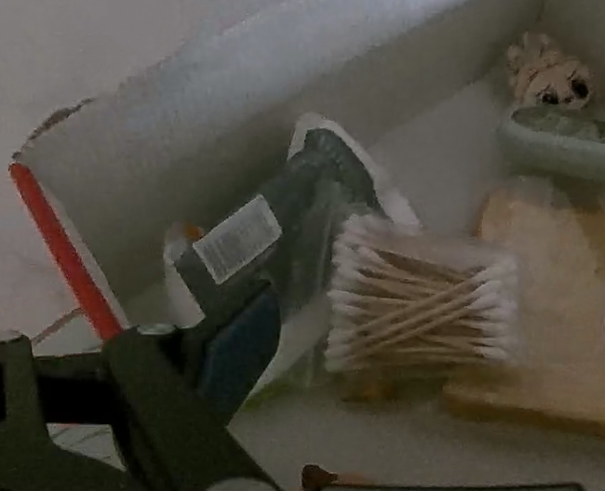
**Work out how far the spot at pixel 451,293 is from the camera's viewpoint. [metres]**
0.25 m

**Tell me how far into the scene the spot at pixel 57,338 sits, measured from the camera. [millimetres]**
317 mm

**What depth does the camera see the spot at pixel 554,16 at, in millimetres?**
349 mm

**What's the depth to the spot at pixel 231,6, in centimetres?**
43 cm

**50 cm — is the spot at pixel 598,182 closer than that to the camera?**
yes

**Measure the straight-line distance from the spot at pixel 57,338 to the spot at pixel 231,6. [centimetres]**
24 cm

